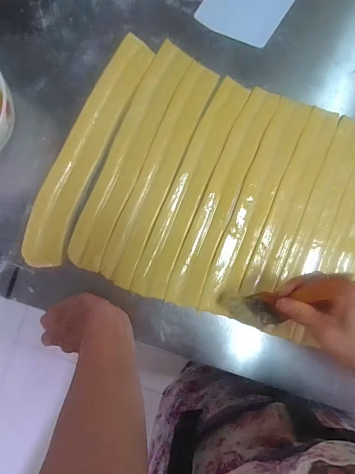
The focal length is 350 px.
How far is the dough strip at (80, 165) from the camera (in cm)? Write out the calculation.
Edges: (135, 36), (33, 266)
Real size ≈ 33.0 cm
Apparent size = sqrt((135 - 33)^2 + (266 - 36)^2) = 252 px
Distance = focal length * real size / apparent size = 350 * 33.0 / 252 = 45.8 cm
